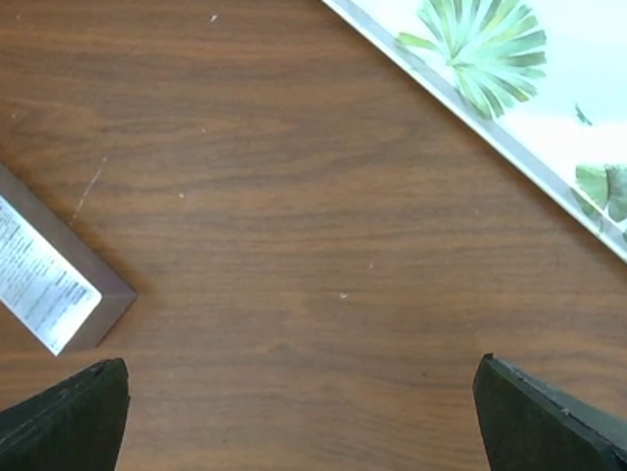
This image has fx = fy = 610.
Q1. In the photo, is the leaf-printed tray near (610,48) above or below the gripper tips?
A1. above

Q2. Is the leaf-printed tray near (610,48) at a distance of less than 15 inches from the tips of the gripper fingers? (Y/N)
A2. Y

